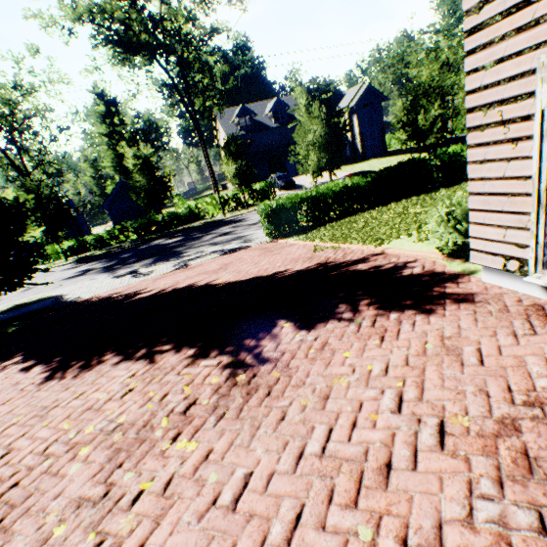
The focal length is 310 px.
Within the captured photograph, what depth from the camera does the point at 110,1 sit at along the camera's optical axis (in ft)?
80.2

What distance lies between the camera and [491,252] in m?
4.00

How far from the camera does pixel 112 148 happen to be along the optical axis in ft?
210

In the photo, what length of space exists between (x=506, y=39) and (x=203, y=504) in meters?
5.02

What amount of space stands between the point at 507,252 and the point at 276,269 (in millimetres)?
5394

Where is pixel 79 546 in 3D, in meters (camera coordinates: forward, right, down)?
(2.28, -1.40, 1.98)

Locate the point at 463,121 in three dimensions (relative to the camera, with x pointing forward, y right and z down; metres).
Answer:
(32.90, 20.14, -16.07)

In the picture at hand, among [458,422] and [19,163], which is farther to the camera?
[19,163]

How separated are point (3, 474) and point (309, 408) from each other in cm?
322

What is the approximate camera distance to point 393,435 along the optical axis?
2443mm

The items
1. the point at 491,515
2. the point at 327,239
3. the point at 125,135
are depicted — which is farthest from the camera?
the point at 125,135

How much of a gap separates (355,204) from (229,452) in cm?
1471

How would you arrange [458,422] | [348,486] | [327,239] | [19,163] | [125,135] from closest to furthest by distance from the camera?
[348,486] → [458,422] → [327,239] → [19,163] → [125,135]

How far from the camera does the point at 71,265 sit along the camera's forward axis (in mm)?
23237

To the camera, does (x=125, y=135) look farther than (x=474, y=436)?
Yes

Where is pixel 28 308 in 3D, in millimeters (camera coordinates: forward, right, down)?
(13882, -10655, 1534)

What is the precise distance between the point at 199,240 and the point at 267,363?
17.3 meters

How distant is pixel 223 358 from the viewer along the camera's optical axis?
430 centimetres

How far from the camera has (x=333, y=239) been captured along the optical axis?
34.6 ft

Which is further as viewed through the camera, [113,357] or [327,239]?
[327,239]

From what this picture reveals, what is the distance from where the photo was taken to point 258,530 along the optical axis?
2.04 meters

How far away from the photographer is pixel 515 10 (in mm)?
2962

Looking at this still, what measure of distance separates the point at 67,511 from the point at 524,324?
4.68 metres
